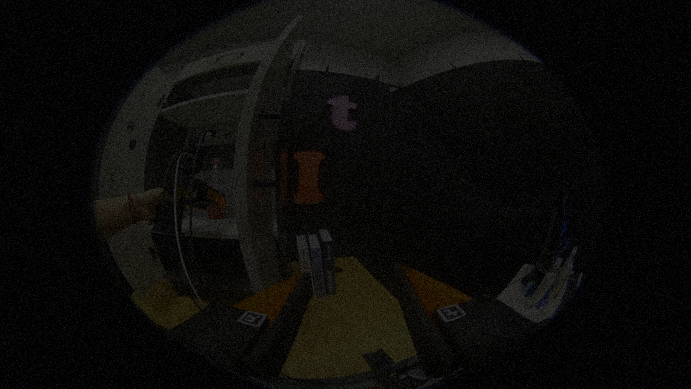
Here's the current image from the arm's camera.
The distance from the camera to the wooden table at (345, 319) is 45 centimetres.
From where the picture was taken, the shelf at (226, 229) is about 43 centimetres away.
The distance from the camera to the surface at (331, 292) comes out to 61 centimetres.
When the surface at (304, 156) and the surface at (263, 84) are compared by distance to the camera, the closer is the surface at (263, 84).
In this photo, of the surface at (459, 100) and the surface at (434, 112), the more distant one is the surface at (434, 112).
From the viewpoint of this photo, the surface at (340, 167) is 100 centimetres away.
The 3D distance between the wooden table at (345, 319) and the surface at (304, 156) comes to 83 centimetres.
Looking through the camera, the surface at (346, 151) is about 101 centimetres away.
